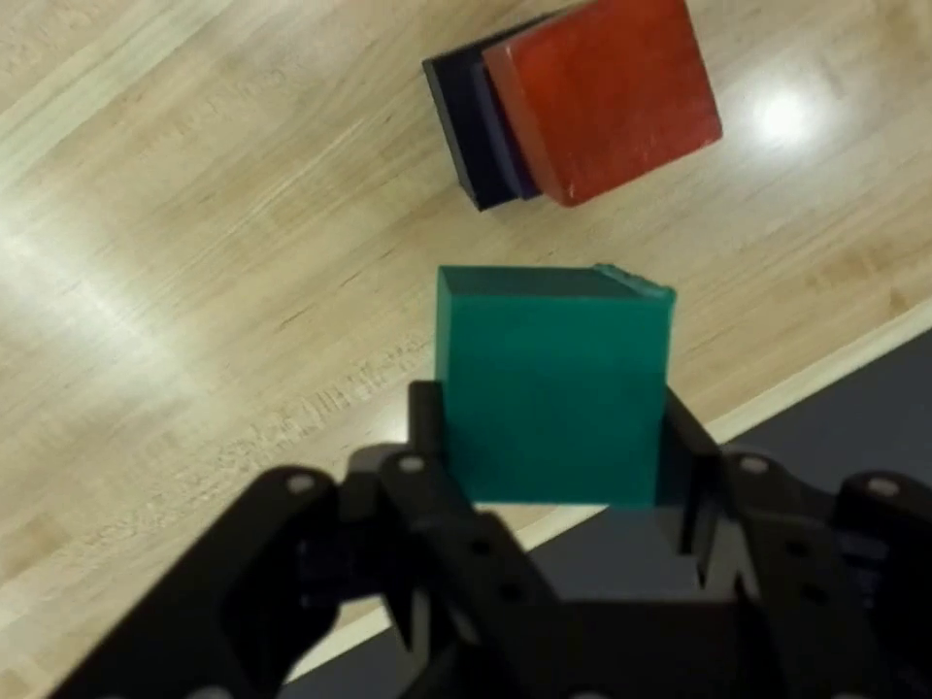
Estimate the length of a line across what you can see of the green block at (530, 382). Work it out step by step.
Physical span ≈ 4.6 cm
Edge pixels: (437, 380), (666, 387)
Apparent span = √((666 − 437)² + (387 − 380)²) = 229 px
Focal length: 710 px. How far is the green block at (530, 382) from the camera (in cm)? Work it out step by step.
Depth = focal length × physical span / apparent span = 710 × 4.6 / 229 = 14.3 cm
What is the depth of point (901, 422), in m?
0.468
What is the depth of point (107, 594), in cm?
46.9
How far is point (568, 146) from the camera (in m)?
0.207
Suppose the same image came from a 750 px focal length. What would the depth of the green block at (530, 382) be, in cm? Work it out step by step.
Depth = focal length × physical span / apparent span = 750 × 4.6 / 229 = 15.1 cm
